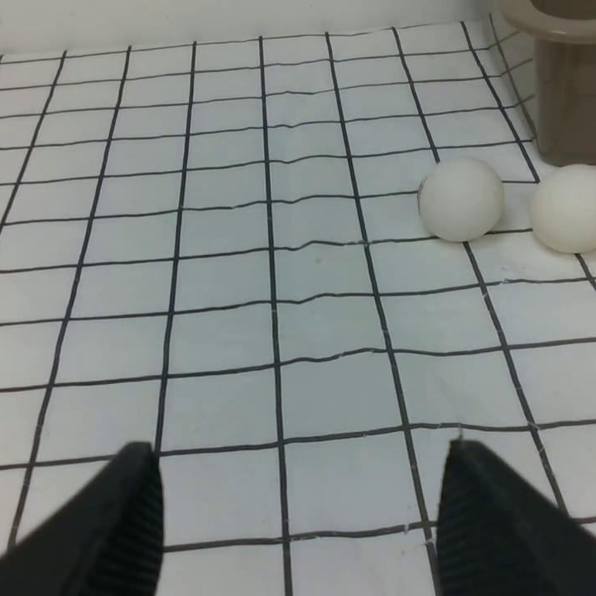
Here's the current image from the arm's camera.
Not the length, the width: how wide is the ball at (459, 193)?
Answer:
It's about 39 millimeters across.
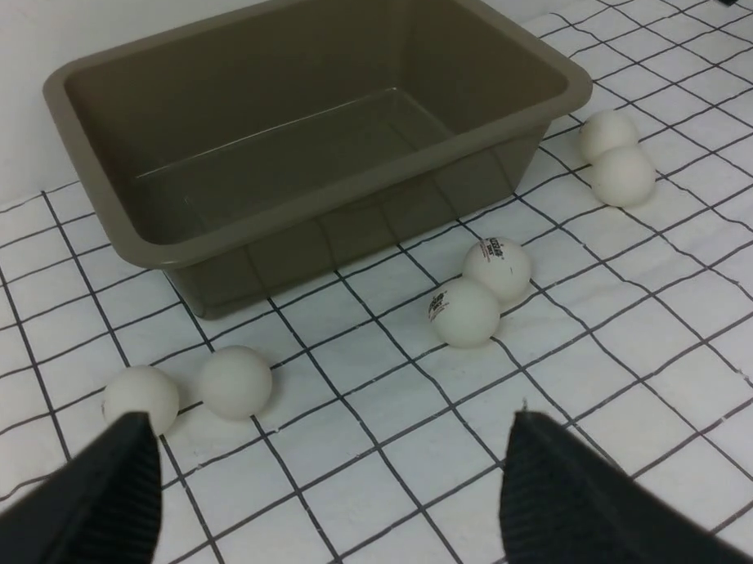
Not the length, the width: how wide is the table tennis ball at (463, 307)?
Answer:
It's about 39 millimeters across.
